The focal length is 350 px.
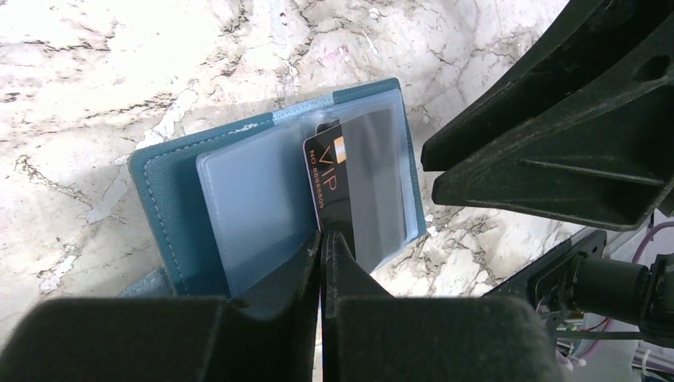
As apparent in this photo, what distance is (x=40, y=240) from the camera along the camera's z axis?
11.8 centimetres

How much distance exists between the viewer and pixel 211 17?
0.477 feet

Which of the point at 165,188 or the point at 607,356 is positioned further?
the point at 607,356

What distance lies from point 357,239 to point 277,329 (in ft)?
0.405

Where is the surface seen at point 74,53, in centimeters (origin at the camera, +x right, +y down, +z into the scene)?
(-9.3, -5.0, 11.9)

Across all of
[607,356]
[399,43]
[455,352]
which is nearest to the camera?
[455,352]

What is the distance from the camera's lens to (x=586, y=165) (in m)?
0.131

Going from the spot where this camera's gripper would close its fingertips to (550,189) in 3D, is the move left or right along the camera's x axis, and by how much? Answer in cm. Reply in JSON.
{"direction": "right", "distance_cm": 9.5}

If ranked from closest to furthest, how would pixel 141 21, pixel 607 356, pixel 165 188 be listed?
1. pixel 165 188
2. pixel 141 21
3. pixel 607 356

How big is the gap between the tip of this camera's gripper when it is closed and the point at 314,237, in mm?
16

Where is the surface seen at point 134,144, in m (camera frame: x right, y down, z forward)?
(-0.080, -0.020, 0.133)

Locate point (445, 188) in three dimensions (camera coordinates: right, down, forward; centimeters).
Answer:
(4.4, -0.3, 14.3)

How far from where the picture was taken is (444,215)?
25.1 cm

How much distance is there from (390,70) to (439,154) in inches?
2.86

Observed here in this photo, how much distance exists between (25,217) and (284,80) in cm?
11.5

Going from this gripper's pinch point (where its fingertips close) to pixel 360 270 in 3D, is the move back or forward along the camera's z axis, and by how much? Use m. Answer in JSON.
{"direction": "back", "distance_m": 0.051}

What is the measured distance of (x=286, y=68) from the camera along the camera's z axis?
6.63 inches

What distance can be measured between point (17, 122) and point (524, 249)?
0.365 meters

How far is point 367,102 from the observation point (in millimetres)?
175

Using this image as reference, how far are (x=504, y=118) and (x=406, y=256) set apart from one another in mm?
110

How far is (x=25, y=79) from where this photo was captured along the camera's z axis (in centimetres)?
11.3

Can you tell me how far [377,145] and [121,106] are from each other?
0.376ft

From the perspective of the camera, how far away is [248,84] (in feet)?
0.516

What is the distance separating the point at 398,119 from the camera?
194 mm

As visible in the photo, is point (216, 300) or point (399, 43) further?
point (399, 43)

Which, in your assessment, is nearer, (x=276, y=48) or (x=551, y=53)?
(x=551, y=53)

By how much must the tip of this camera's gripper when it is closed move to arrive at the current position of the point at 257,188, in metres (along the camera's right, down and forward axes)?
(-0.023, -0.021, -0.022)
